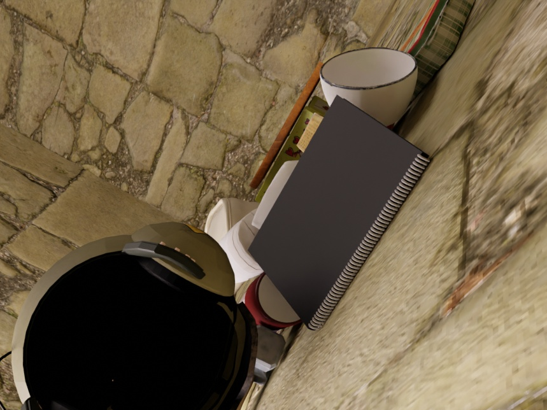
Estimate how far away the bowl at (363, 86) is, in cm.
71.8
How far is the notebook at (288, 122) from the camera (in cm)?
104.6
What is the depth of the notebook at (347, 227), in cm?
61.1
